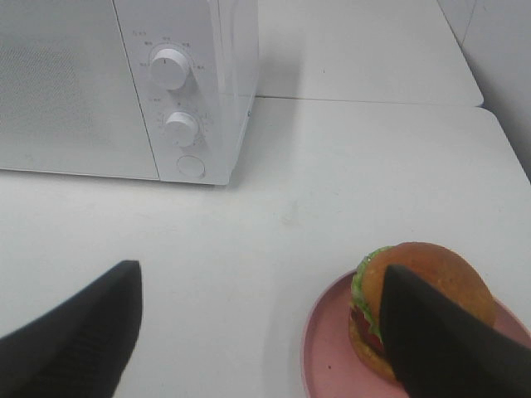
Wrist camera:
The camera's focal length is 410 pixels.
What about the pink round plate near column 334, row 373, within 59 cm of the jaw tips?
Yes.
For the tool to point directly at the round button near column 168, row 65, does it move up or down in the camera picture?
Up.
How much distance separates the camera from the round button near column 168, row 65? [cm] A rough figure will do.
Roughly 41 cm.
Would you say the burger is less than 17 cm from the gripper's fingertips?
No.
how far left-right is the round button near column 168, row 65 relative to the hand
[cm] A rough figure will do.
Left 9 cm.
